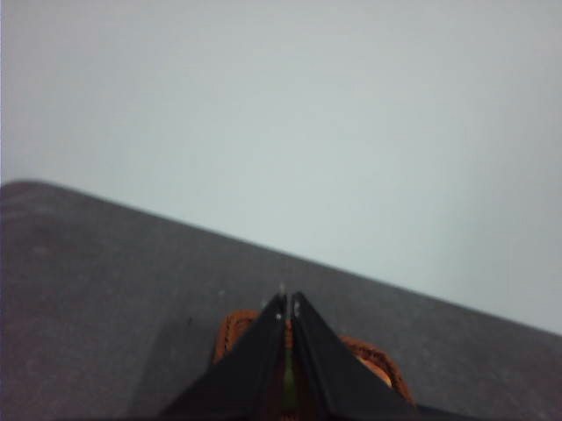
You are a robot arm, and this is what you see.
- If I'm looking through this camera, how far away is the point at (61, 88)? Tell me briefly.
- 67.0 centimeters.
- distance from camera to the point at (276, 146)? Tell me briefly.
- About 71.9 centimeters.
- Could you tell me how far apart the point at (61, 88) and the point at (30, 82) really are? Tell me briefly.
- Close to 5.0 centimeters.
